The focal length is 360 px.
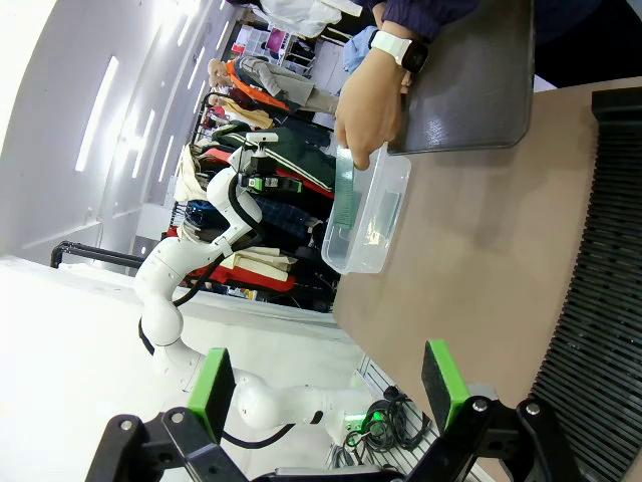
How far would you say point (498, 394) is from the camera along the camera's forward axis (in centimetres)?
46.5

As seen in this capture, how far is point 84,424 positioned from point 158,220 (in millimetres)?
4200

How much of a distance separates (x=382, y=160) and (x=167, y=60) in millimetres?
4442

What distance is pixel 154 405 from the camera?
1.310 m

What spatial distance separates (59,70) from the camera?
2172 millimetres

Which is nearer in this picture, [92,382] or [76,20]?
[92,382]

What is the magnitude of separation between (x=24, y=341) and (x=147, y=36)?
3601mm

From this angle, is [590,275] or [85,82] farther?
[85,82]

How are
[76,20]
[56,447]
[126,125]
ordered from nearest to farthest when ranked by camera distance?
1. [56,447]
2. [76,20]
3. [126,125]

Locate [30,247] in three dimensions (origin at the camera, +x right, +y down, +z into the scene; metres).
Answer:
(-2.570, -0.005, 2.475)

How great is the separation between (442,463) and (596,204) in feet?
1.435

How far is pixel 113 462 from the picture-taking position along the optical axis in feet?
0.246

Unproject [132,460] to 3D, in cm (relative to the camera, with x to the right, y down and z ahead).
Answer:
(-5.4, 6.1, 8.2)

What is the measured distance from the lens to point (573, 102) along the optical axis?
1.386 feet

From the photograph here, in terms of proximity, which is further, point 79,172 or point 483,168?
point 79,172

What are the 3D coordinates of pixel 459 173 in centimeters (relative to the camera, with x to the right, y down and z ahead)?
(27.3, -14.8, 67.3)

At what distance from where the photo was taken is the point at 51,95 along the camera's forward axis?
7.213 ft

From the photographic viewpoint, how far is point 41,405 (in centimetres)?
113.6

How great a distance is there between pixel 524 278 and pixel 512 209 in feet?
0.386

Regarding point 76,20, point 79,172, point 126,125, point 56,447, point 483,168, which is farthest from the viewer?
point 126,125

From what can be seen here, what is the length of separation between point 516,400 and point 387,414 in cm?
53.6

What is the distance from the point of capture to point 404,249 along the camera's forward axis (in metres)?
0.811

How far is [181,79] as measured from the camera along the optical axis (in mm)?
4643
